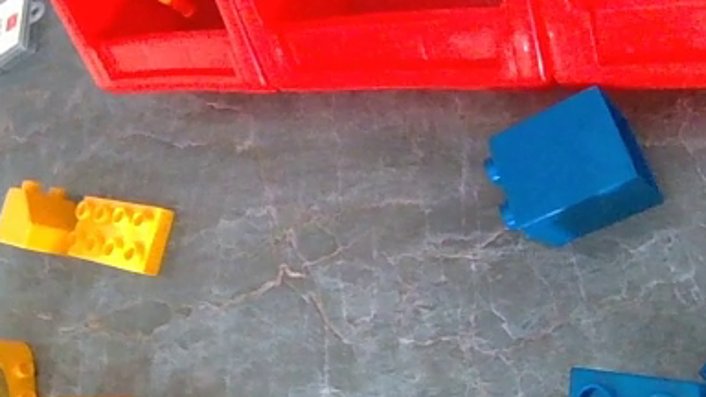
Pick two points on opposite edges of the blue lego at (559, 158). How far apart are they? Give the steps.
Physical size ~ 4.1 cm
Opposite edges: (538, 114), (593, 230)
Size in the image = sqrt((593 - 538)**2 + (230 - 114)**2) = 128 px
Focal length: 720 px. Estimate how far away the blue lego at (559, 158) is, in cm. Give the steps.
Depth = focal length * physical size / size in the image = 720 * 4.1 / 128 = 23.1 cm
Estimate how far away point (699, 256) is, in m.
0.213
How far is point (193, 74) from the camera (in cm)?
32.0
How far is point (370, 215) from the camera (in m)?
0.284
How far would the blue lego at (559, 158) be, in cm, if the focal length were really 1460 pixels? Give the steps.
Depth = focal length * physical size / size in the image = 1460 * 4.1 / 128 = 46.8 cm
